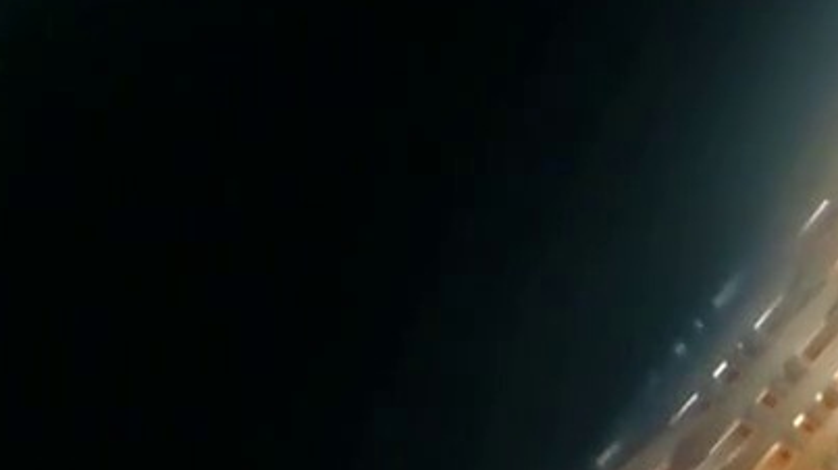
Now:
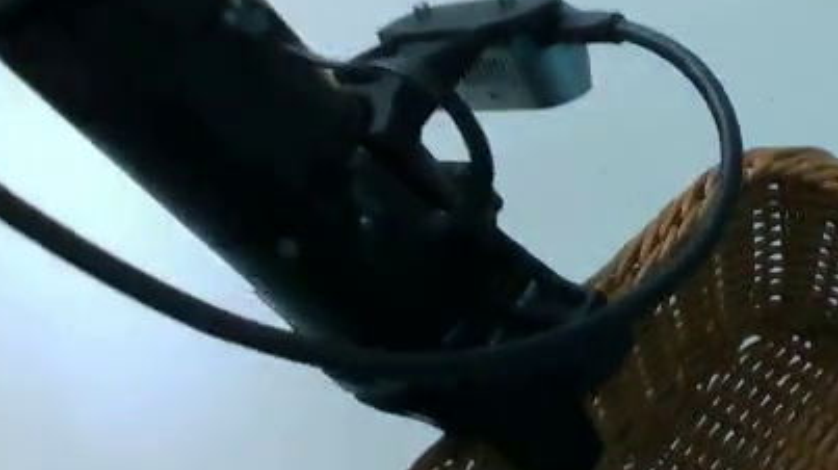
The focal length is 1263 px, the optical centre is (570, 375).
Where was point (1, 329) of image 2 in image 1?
out of view
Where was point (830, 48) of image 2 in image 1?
out of view
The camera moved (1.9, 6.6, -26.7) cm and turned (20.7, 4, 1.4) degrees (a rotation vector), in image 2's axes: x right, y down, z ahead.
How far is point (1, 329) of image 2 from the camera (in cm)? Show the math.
Same point in image 1: out of view, so can't triangulate
Depth by eye ≈ 56.1 cm
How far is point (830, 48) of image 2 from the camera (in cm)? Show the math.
Same point in image 1: out of view, so can't triangulate
Depth by eye ≈ 65.4 cm
